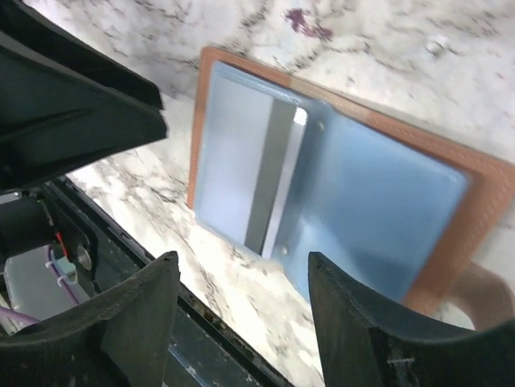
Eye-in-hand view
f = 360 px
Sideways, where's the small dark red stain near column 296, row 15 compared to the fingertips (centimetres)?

right by 2.4

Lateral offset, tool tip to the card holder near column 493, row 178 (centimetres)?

right by 9.1

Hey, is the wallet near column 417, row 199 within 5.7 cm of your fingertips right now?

no

